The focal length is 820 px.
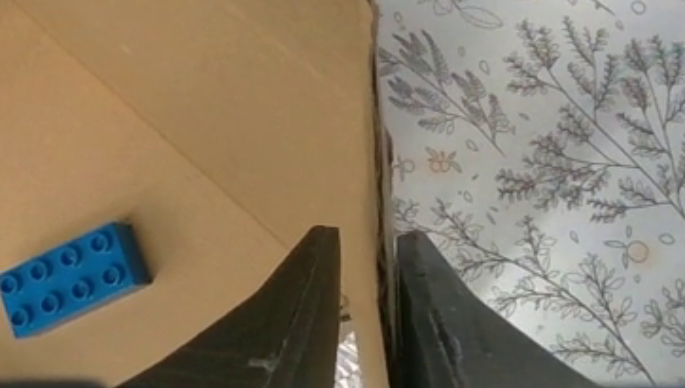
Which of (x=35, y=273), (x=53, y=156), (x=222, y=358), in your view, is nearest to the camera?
(x=222, y=358)

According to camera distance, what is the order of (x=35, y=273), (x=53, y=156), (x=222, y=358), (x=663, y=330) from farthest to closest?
1. (x=53, y=156)
2. (x=35, y=273)
3. (x=663, y=330)
4. (x=222, y=358)

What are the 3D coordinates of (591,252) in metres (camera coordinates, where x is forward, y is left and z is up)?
(0.362, -0.110, -0.026)

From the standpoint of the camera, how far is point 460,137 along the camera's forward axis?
1.235 feet

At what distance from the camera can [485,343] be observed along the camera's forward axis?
9.0 cm

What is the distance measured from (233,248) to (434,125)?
11.0cm

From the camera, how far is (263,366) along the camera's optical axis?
0.084 m

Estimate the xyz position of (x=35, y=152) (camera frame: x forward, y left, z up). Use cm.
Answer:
(41.3, 15.4, 2.1)

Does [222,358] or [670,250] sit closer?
[222,358]

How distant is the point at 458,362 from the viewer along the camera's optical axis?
85 millimetres

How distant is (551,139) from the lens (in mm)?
369

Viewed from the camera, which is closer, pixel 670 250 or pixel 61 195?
pixel 670 250

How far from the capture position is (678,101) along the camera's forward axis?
0.359 metres

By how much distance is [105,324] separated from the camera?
0.399m

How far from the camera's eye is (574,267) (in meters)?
0.363

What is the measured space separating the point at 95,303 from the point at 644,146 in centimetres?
26.0

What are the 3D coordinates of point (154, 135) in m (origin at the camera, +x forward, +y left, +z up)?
(0.402, 0.092, 0.029)

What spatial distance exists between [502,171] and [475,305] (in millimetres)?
276

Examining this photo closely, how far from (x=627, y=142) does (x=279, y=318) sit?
29.9 cm

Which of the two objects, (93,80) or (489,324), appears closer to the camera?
(489,324)

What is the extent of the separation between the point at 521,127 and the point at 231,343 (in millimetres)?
300

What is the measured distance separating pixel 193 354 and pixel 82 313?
32.5cm

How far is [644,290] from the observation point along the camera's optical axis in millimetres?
356
